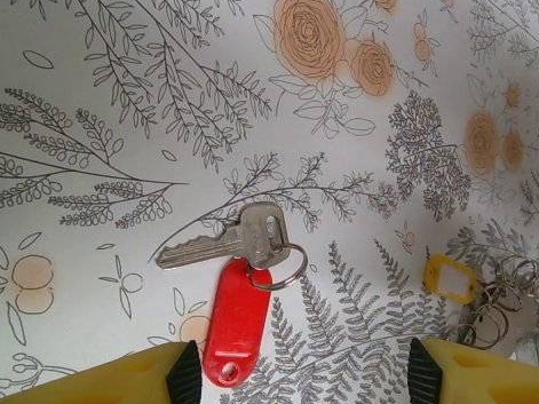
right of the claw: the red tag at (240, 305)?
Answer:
no
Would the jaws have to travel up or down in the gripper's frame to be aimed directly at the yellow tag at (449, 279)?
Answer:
It's down.
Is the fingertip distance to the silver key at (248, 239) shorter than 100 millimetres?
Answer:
yes
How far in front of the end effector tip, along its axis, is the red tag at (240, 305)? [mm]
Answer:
64 millimetres.
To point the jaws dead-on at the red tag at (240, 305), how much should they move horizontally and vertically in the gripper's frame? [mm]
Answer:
Move the gripper 23 millimetres left and 38 millimetres down.
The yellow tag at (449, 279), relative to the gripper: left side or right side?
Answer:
Should be right.
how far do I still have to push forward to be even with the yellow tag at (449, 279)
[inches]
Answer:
5.6 inches forward.
